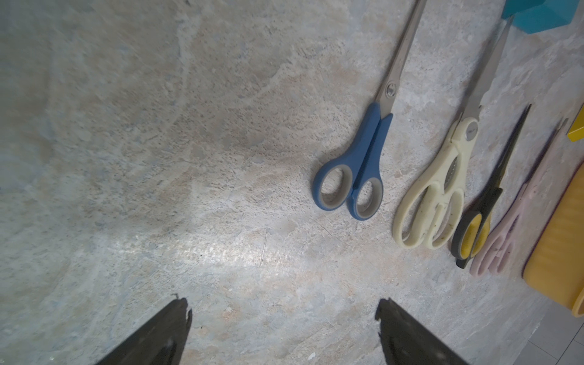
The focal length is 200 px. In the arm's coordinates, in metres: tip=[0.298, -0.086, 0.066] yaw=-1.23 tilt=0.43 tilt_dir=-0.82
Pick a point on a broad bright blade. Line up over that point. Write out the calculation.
Broad bright blade: at (487, 75)
Going straight down, the gripper lands at: (253, 244)
Error right in the picture: about 0.204 m
Error up in the picture: about 0.112 m
Picture right, in the arm's axes = (cos(yaw), sin(yaw)) = (cos(-1.23), sin(-1.23)) = (0.334, -0.942)
Picture up, in the arm's axes = (-sin(yaw), cos(yaw)) = (0.942, 0.334)
Move = error right * picture right + error up * picture up = 0.204 * (0.334, -0.942) + 0.112 * (0.942, 0.334) = (0.174, -0.155) m
New position = tip + move = (0.298, -0.086) + (0.174, -0.155) = (0.472, -0.241) m
Distance to move = sqrt(0.174^2 + (-0.155)^2) = 0.233 m
Lined up before moving (within 0.02 m)? 0.233 >= 0.02, so no
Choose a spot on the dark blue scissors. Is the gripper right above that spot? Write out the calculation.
Dark blue scissors: at (357, 162)
Going straight down, the gripper lands at: (253, 244)
Error right in the picture: about 0.076 m
Error up in the picture: about 0.050 m
Picture right, in the arm's axes = (cos(yaw), sin(yaw)) = (cos(-1.23), sin(-1.23)) = (0.334, -0.942)
Picture up, in the arm's axes = (-sin(yaw), cos(yaw)) = (0.942, 0.334)
Move = error right * picture right + error up * picture up = 0.076 * (0.334, -0.942) + 0.050 * (0.942, 0.334) = (0.072, -0.055) m
New position = tip + move = (0.298, -0.086) + (0.072, -0.055) = (0.370, -0.141) m
Distance to move = sqrt(0.072^2 + (-0.055)^2) = 0.091 m
Lined up (within 0.02 m)? 0.091 >= 0.02, so no
